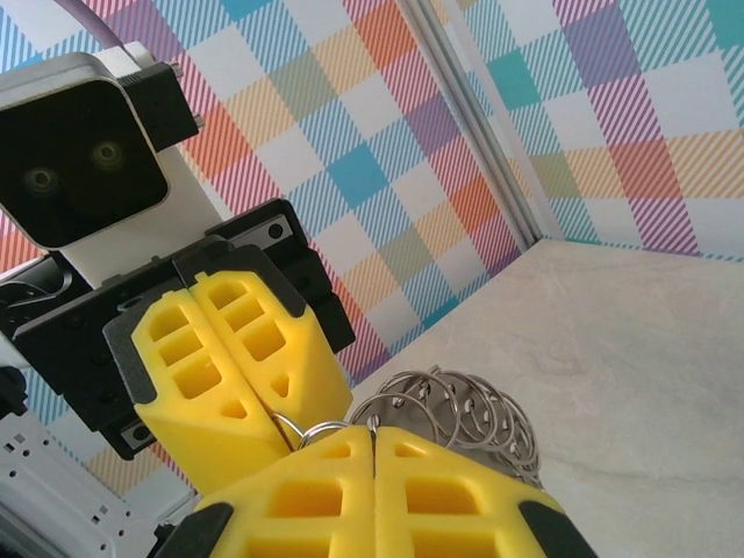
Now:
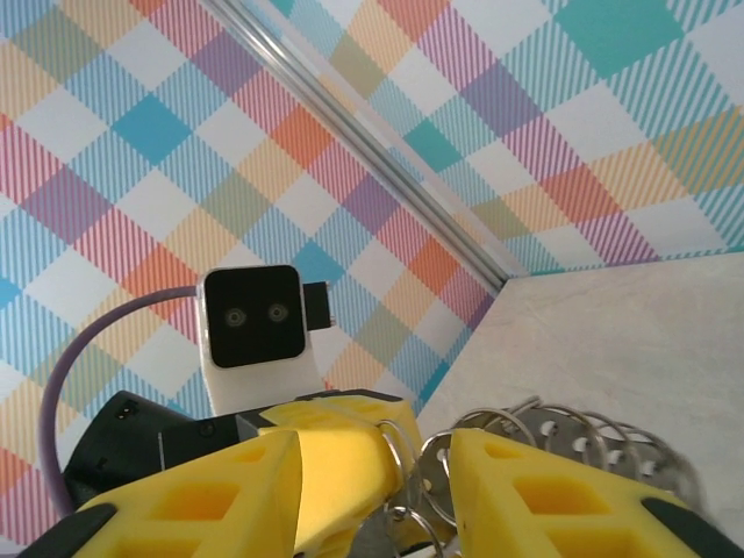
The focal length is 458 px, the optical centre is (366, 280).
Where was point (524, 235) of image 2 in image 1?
[574, 198]
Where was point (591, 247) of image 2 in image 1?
[636, 226]
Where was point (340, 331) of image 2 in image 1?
[366, 239]
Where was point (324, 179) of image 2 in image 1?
[395, 85]
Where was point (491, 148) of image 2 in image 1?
[573, 97]
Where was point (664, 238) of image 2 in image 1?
[712, 236]
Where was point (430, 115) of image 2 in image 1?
[523, 46]
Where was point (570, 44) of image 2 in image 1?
[700, 1]
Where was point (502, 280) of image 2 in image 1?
[535, 238]
